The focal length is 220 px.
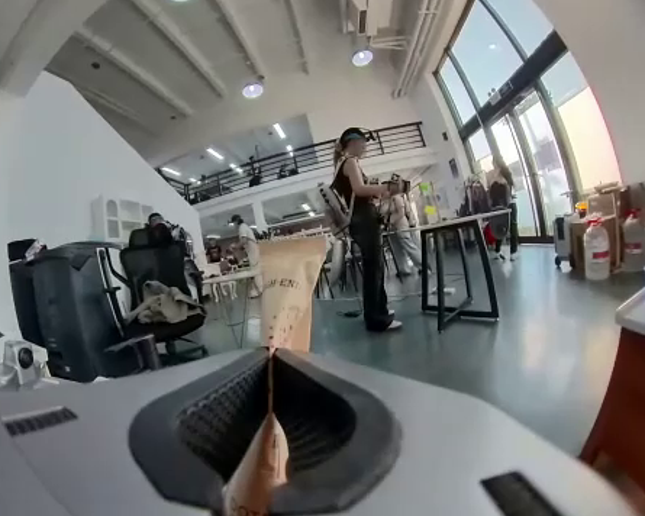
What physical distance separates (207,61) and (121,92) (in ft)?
8.741

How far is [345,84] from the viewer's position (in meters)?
5.510

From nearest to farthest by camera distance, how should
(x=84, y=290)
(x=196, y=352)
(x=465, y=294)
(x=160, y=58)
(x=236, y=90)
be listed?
(x=84, y=290), (x=196, y=352), (x=465, y=294), (x=160, y=58), (x=236, y=90)

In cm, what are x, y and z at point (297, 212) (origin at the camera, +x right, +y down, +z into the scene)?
(-77.2, -147.5, 692.8)

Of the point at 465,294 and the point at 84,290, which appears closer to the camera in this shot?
the point at 84,290

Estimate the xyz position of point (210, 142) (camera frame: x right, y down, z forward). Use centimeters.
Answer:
(-344.1, -370.0, 580.2)

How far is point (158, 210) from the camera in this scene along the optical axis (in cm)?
308.9

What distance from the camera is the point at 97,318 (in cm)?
94.7

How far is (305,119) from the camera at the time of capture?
6.022 m

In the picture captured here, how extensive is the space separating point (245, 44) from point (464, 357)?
6903 millimetres

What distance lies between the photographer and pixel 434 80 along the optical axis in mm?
4396

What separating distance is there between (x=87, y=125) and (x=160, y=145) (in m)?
5.142

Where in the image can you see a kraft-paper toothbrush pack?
[290,281]

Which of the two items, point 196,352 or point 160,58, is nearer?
point 196,352

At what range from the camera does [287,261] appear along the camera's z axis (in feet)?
0.434

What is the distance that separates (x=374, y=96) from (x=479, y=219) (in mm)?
6084

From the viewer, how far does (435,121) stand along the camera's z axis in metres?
4.856

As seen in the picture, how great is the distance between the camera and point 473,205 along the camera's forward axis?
431.0 cm
